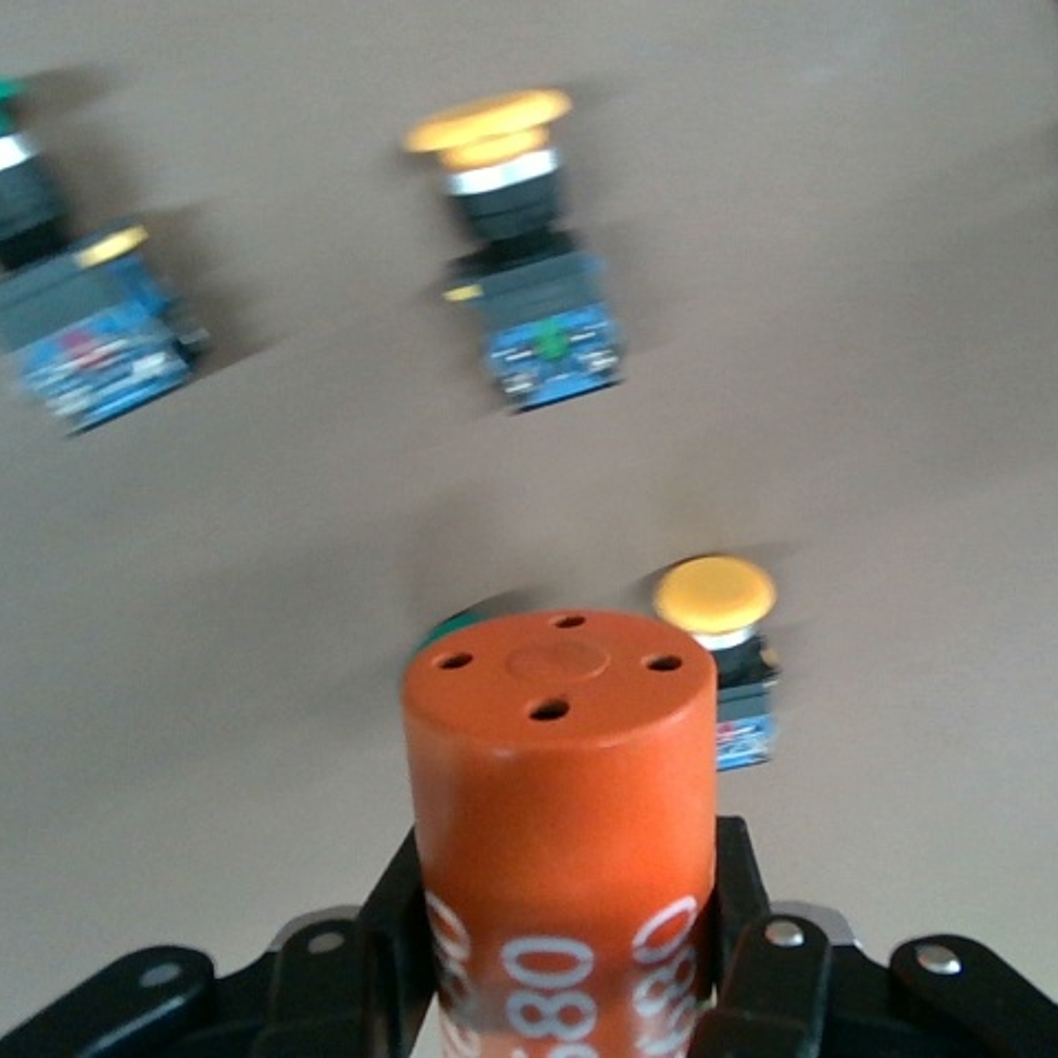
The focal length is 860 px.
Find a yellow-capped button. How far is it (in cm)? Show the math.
Location: (719, 594)
Opposite edges: (655, 595), (774, 595)
Apparent size = 774 − 655 = 119 px
Actual size ≈ 4.0 cm
Depth = focal length × actual size / apparent size = 860 × 4.0 / 119 = 28.9 cm
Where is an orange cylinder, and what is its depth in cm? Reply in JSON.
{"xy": [563, 728], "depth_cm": 10.4}
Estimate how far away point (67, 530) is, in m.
0.264
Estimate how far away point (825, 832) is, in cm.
38.9
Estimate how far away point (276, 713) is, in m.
0.308
